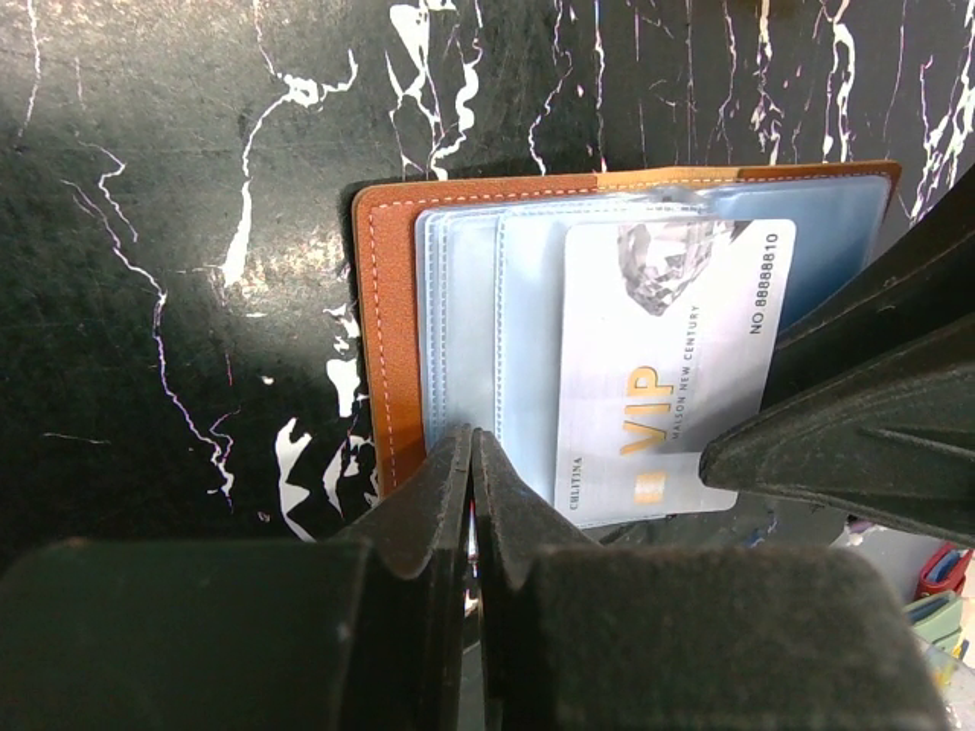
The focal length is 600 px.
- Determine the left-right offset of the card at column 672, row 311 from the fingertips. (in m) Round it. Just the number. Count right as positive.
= 0.05
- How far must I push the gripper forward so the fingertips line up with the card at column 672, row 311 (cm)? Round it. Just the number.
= 2
